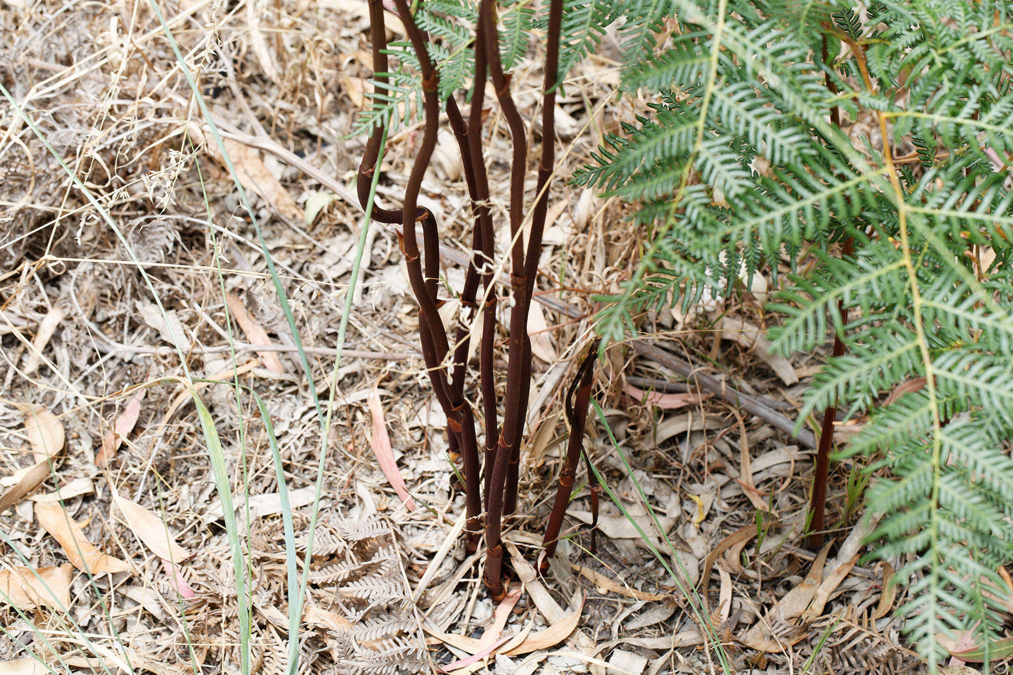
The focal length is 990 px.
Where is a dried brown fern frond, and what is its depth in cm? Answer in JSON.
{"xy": [863, 646], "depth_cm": 74.6}
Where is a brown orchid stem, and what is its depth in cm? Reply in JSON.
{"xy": [829, 412], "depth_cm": 69.8}
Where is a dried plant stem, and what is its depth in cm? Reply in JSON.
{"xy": [471, 311], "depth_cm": 73.7}
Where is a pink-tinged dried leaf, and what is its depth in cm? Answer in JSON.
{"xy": [387, 451], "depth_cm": 86.1}
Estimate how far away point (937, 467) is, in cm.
50.8
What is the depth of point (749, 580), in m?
0.80
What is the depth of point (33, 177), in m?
0.94
